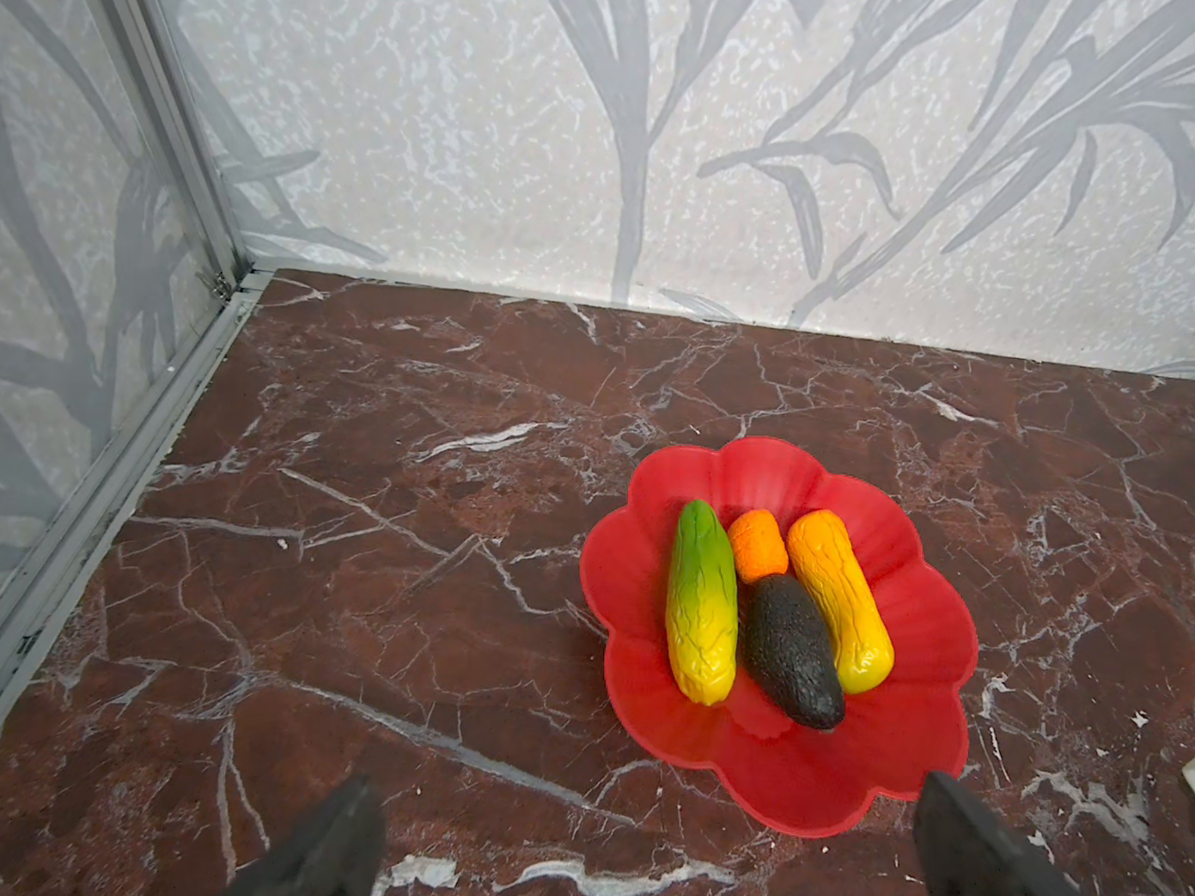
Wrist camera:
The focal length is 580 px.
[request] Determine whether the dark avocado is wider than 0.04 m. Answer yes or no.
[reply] yes
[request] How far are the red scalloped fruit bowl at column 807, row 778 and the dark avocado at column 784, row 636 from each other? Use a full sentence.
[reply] The estimated distance from the dark avocado at column 784, row 636 to the red scalloped fruit bowl at column 807, row 778 is 0.074 m.
